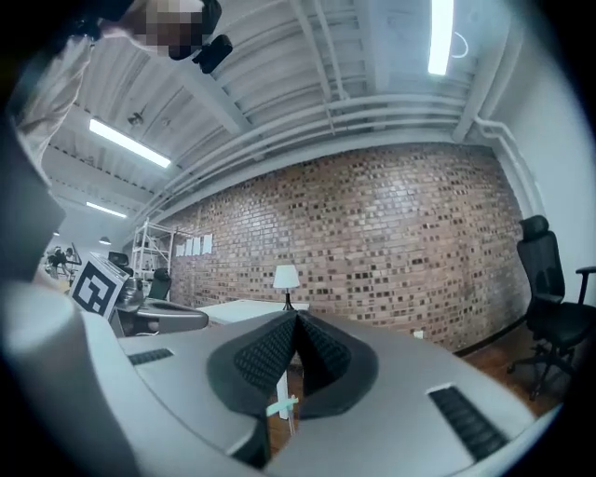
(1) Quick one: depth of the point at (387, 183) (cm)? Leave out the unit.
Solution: 119.1
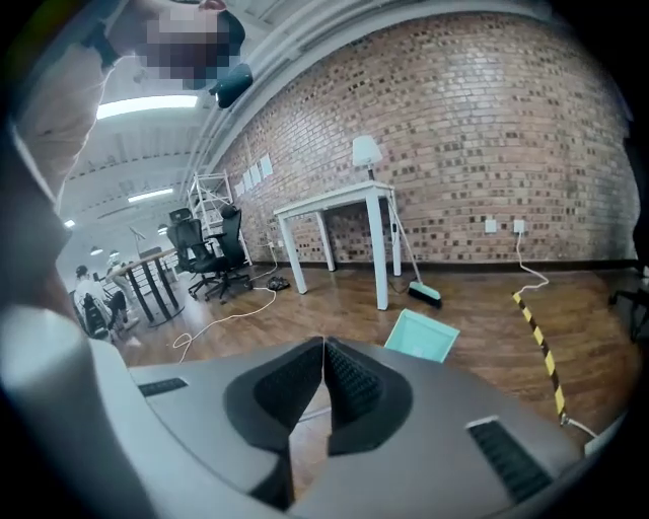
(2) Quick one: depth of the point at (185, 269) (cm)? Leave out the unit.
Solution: 166.0
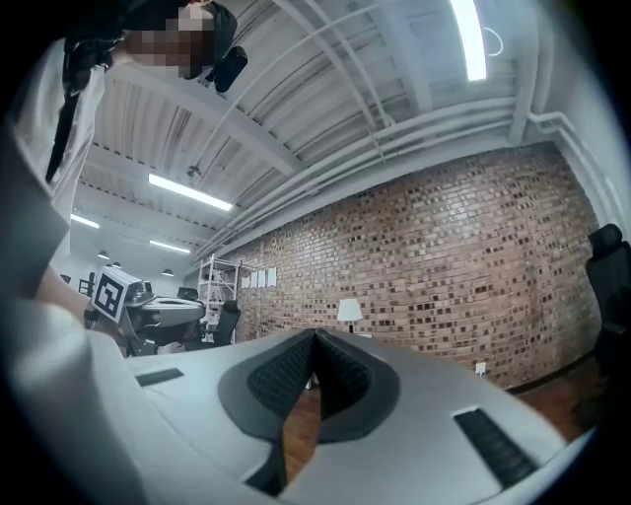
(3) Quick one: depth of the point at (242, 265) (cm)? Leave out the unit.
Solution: 294.2
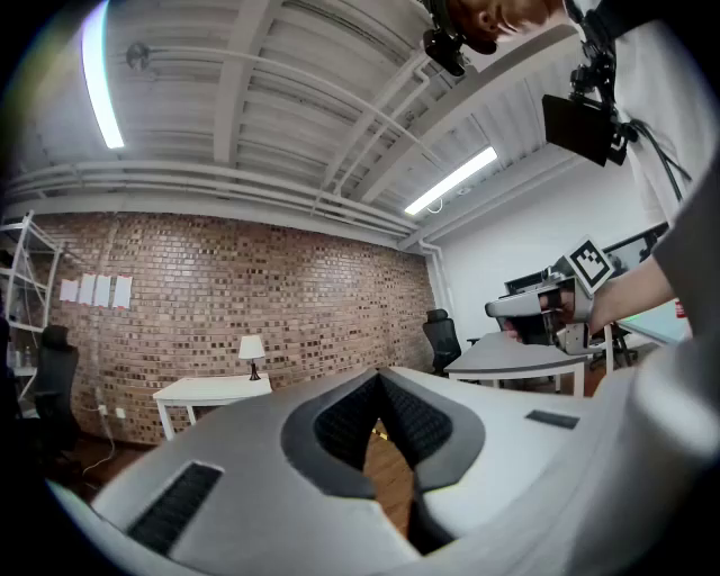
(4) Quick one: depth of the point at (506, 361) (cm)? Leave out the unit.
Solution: 72.1
